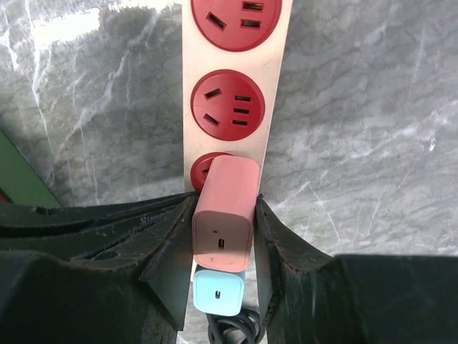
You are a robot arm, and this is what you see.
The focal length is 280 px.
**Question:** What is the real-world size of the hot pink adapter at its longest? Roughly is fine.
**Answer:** ~58 millimetres

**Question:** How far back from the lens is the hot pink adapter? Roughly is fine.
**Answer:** ~121 millimetres

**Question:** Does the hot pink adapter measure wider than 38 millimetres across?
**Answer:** nope

